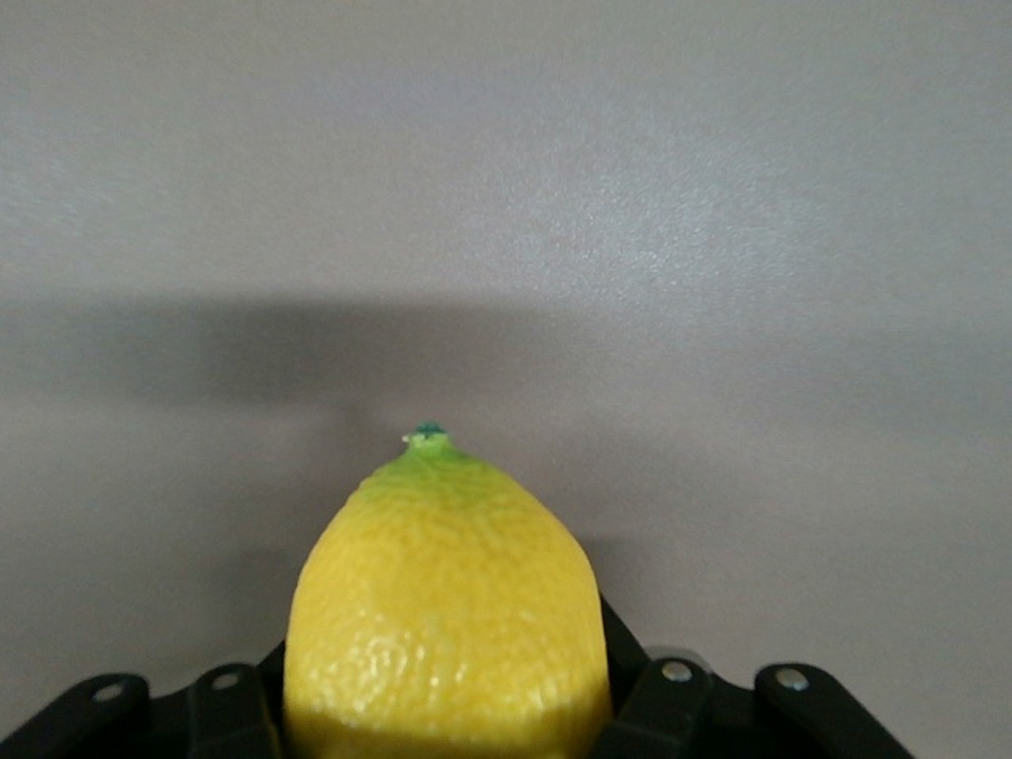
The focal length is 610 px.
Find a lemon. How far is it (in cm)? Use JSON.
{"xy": [448, 636], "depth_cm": 9.3}
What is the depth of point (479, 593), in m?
0.097
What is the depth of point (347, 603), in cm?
9.8
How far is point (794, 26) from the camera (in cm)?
16.5
